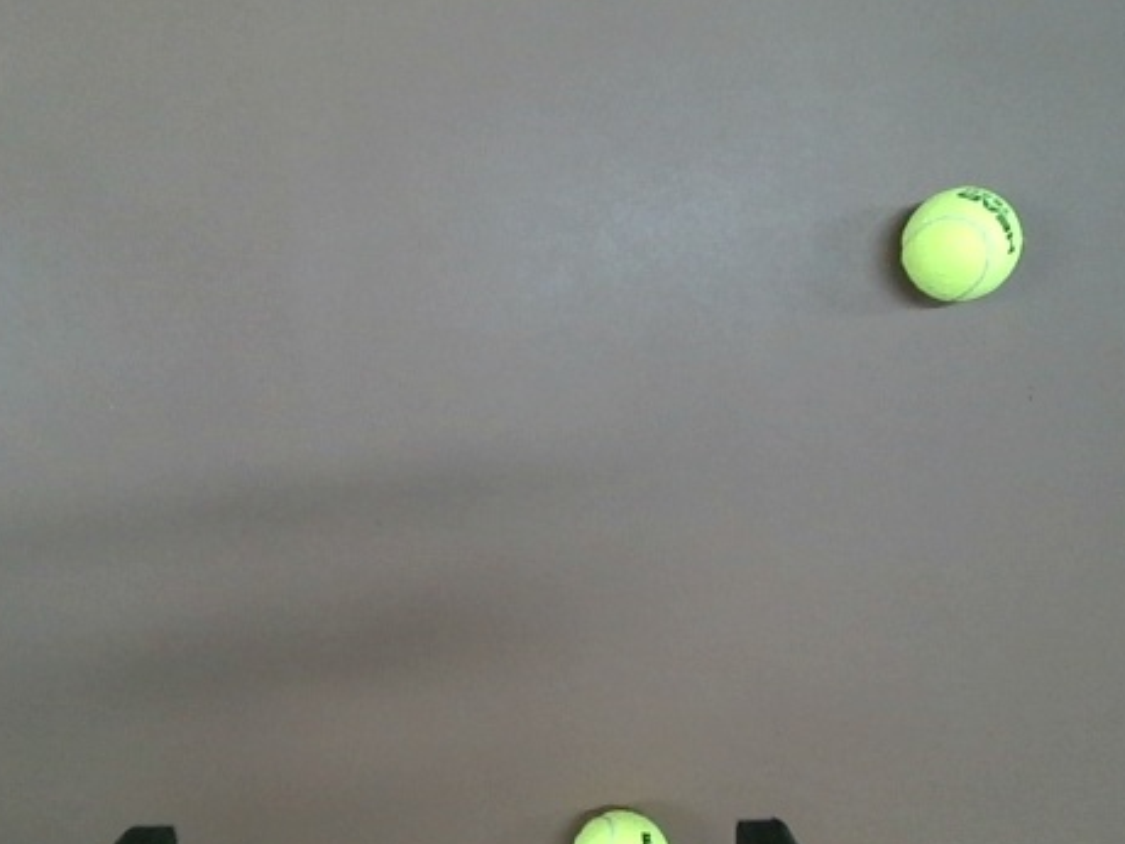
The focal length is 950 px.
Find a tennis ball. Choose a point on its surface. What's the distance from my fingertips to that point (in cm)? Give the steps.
Where the fingertips would meet: pixel (459, 835), depth ≈ 16.4 cm
Tennis ball: pixel (964, 231), depth ≈ 54.0 cm
Ahead = object depth − fingertip depth = 54.0 − 16.4 = 37.6 cm
Right of the fingertips ≈ 26.5 cm
Down from the fingertips ≈ -20.9 cm
Distance = √(ahead² + right² + down²) = √(37.6² + 26.5² + (-20.9)²) = 50.5 cm
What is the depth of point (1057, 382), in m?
0.611
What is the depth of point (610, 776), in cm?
66.2
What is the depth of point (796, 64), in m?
0.582
